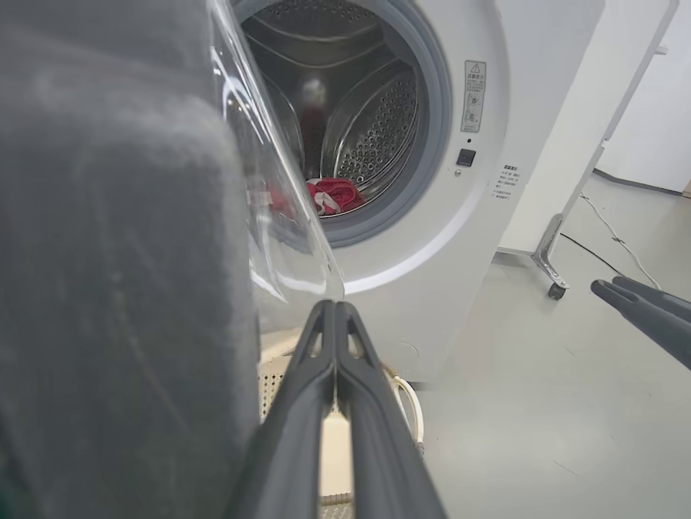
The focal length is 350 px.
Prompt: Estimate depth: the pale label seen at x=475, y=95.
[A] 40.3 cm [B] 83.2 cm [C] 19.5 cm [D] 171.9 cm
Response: A

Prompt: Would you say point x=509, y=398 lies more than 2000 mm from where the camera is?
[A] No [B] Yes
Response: A

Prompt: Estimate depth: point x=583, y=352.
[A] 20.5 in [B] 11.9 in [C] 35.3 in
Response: C

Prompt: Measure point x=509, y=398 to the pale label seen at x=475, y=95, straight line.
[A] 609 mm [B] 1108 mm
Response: A

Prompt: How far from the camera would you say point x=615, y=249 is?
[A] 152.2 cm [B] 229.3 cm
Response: A

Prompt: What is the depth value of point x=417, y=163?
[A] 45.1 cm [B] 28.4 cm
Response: A

